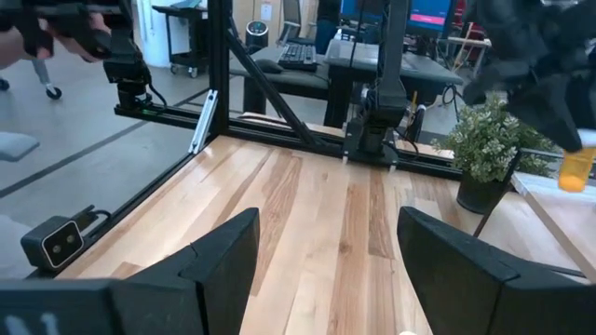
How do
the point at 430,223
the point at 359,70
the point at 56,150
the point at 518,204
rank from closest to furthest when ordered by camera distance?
the point at 430,223
the point at 518,204
the point at 359,70
the point at 56,150

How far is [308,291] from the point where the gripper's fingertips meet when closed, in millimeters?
294

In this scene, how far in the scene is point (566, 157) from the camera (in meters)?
0.378

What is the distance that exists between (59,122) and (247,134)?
8.518 feet

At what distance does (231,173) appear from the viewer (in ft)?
1.923

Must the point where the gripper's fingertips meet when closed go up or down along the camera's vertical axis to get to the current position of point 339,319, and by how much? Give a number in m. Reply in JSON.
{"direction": "down", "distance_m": 0.154}

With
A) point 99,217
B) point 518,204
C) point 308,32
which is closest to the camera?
point 99,217

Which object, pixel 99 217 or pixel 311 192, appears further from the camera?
pixel 311 192

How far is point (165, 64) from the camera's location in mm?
3739

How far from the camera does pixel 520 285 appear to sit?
2.22 inches

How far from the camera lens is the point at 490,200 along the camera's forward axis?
1.756ft

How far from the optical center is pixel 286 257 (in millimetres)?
416

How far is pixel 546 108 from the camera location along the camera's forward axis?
0.997 ft

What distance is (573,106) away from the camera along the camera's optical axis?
32.0 centimetres

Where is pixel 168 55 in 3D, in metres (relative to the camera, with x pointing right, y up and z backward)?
(-1.629, 1.397, -3.680)

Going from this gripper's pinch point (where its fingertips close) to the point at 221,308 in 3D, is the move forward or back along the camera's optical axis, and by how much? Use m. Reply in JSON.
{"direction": "back", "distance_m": 0.037}

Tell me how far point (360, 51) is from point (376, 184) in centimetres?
75.4

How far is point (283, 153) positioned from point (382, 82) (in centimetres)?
25.9

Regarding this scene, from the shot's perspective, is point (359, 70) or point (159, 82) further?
point (159, 82)

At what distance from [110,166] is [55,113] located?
1.112 m

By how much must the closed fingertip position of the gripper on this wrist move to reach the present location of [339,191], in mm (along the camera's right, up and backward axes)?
(63, -24, -469)

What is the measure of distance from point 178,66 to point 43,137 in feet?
6.019

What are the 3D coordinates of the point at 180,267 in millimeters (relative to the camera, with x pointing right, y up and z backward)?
(-26, -21, -64)

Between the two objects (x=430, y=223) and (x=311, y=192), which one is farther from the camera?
(x=311, y=192)

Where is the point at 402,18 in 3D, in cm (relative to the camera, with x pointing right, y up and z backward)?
(19.7, 29.2, -58.0)

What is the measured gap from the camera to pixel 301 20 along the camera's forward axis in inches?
178.63

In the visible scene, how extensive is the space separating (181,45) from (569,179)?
3.985 m
